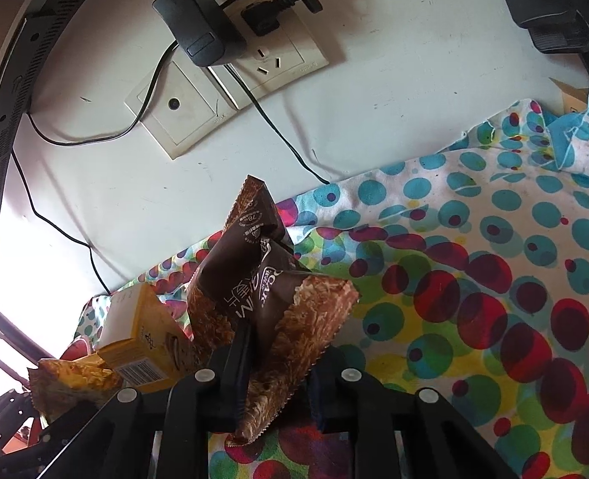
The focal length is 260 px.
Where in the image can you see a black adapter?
(199, 25)

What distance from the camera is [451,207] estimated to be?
0.163m

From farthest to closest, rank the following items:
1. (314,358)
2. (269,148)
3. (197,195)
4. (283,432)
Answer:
(197,195), (269,148), (283,432), (314,358)

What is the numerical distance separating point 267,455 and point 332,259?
14.0cm

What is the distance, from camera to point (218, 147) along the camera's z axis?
226 millimetres

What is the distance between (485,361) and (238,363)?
0.361 feet

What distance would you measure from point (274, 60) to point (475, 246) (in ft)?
0.633

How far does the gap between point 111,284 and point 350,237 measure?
0.424m

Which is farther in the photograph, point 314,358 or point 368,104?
point 368,104

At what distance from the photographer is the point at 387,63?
0.167m

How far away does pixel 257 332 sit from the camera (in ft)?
0.351

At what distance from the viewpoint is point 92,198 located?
0.868 feet

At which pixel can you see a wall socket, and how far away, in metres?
(274, 63), 0.168 metres

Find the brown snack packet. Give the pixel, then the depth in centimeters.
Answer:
[274, 299], 10.4 centimeters

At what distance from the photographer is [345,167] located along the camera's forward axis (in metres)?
0.233

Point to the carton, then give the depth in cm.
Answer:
(140,337), 10.3 cm

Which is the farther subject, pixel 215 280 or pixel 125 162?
pixel 125 162

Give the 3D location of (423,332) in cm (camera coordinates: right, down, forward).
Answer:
(6.8, 4.7, 11.8)

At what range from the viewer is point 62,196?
0.261 meters

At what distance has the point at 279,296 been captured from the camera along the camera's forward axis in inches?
4.05

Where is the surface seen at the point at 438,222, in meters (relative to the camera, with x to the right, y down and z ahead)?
(0.102, -0.013, 0.163)
